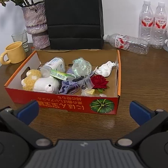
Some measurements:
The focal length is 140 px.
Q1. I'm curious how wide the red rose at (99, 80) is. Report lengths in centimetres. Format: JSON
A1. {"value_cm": 5.2}

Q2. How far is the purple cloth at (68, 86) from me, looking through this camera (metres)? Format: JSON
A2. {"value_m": 0.392}

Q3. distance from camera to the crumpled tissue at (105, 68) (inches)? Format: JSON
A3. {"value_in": 18.2}

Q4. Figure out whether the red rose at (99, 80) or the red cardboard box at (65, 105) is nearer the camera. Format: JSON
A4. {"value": "red cardboard box"}

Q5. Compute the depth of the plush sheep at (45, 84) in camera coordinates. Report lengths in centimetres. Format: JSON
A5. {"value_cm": 40.0}

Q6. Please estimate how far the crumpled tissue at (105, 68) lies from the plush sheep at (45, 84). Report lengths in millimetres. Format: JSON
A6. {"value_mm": 201}

